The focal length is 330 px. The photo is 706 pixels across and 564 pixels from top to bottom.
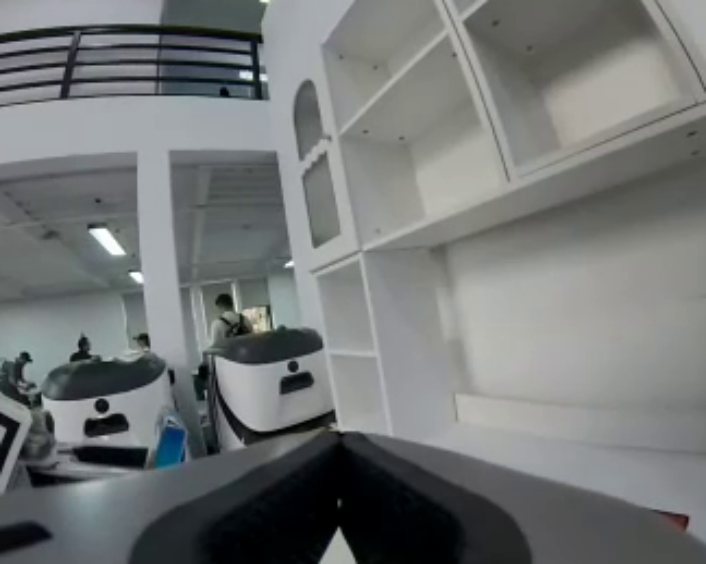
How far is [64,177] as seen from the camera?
82.43 inches

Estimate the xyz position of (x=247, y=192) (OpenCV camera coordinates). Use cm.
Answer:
(-106.2, -90.0, 314.0)

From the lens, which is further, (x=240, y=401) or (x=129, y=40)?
(x=129, y=40)

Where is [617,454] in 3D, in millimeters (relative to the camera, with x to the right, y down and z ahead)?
(510, 333, 495)

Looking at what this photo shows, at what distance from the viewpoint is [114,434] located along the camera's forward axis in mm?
976

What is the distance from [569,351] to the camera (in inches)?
25.41

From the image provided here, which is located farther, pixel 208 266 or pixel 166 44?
pixel 208 266

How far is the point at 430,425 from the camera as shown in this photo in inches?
31.92

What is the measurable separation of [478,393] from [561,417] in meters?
0.27

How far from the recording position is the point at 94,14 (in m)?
1.95

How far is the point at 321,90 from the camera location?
84.2 cm

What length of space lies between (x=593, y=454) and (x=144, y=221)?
2.29m

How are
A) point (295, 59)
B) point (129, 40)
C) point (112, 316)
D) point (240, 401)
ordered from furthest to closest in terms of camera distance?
point (112, 316) → point (129, 40) → point (295, 59) → point (240, 401)

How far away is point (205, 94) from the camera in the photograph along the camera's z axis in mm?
2051

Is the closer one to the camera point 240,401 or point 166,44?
point 240,401

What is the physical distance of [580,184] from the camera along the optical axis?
0.46 meters

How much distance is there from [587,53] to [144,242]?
2.18 meters

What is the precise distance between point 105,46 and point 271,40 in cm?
136.0

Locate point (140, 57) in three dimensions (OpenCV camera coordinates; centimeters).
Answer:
(-171.8, -182.1, 204.9)

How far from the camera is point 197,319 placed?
4.98 metres

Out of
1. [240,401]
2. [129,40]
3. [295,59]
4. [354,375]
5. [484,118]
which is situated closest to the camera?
[484,118]

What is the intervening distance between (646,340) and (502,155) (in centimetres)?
45.0

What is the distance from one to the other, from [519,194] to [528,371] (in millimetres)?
470
